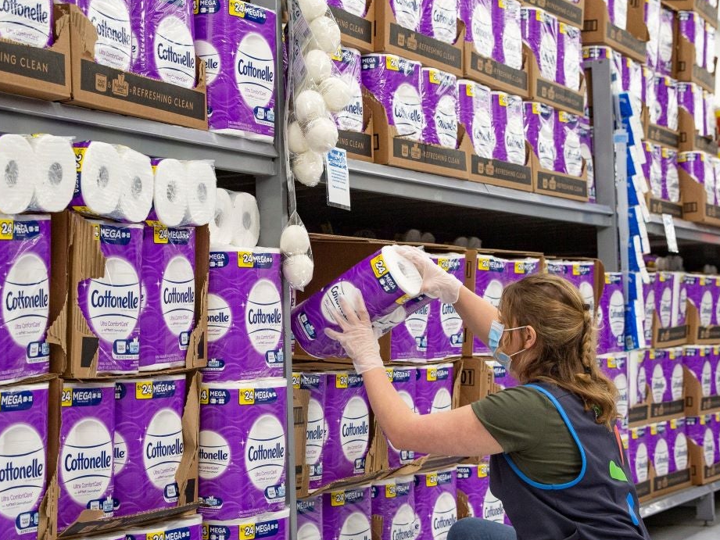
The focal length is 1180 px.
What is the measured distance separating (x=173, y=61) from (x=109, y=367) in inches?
26.8

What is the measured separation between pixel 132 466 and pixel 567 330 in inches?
39.1

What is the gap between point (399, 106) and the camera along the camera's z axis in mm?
3285

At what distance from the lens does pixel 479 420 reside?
2527 mm

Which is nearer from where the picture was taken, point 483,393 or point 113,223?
point 113,223

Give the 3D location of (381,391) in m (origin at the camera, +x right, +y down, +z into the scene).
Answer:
(0.05, 0.27, 2.58)

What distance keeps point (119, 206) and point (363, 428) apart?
1.13 m

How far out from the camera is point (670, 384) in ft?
17.1

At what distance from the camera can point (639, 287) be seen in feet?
15.2

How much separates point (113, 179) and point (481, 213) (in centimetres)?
235

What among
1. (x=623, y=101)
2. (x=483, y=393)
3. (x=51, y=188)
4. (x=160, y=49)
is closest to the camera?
(x=51, y=188)

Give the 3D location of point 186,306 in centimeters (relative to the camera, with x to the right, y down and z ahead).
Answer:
(-36, 8, 243)

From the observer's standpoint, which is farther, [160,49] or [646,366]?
[646,366]

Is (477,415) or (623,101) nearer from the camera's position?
(477,415)

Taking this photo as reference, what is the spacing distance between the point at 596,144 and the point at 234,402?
8.44 feet

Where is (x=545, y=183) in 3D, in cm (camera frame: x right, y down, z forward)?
(64, -30, 419)

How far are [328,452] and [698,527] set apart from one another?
9.66 feet

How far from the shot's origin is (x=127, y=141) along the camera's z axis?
92.9 inches

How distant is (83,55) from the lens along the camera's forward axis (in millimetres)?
2194

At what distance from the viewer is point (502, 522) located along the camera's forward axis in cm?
362

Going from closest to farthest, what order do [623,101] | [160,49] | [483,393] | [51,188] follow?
1. [51,188]
2. [160,49]
3. [483,393]
4. [623,101]

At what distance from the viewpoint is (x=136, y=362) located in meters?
2.28

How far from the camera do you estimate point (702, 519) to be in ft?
17.8
